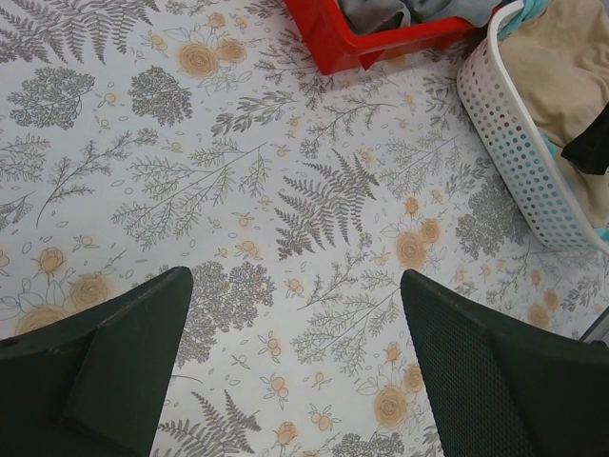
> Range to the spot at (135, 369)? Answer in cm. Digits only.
10.1
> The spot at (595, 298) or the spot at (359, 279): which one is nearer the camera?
spot at (359, 279)
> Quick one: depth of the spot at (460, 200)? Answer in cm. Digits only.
48.5
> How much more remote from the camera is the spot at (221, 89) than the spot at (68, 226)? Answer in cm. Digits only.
8.0
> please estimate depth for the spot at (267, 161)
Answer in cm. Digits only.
39.0
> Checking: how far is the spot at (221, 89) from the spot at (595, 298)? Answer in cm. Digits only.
60.2
